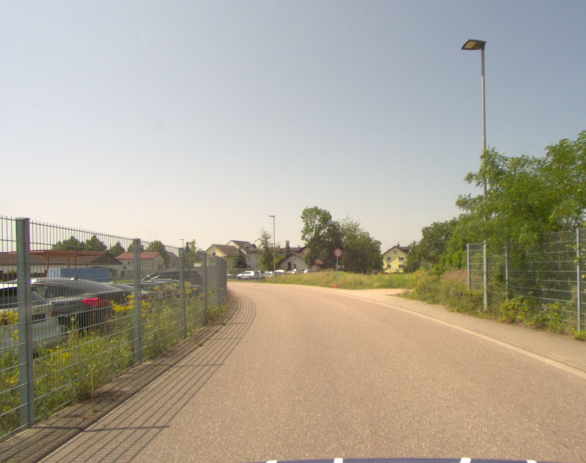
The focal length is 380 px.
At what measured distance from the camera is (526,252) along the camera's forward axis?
26.1 feet

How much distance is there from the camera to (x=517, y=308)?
852 centimetres

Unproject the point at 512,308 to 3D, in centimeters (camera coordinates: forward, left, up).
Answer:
(863, -547, -189)

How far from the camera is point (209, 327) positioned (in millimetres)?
10985

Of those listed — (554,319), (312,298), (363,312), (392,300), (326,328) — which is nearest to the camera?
(554,319)

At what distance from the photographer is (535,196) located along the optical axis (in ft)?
27.4

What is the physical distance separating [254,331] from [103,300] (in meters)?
5.44

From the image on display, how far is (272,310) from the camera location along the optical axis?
1555 centimetres

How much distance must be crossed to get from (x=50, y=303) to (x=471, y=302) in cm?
1012

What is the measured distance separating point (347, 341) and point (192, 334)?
13.0 ft

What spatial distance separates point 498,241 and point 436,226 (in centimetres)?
6906

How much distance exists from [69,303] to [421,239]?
7535 centimetres

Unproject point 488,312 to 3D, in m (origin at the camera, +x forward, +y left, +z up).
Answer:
(9.45, -5.31, -2.18)

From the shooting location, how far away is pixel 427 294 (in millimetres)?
14749

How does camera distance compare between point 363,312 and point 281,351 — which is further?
point 363,312

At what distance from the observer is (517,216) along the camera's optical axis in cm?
892

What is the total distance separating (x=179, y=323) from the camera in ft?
28.7

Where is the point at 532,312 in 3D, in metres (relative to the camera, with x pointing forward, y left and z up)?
(7.79, -5.45, -1.82)

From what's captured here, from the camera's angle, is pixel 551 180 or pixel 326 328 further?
pixel 326 328

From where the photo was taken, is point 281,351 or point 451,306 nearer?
point 281,351

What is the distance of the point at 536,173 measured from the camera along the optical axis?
26.1ft

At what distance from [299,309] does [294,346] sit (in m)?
7.49

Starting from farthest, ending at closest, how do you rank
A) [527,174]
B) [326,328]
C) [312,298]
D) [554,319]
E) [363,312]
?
[312,298], [363,312], [326,328], [527,174], [554,319]
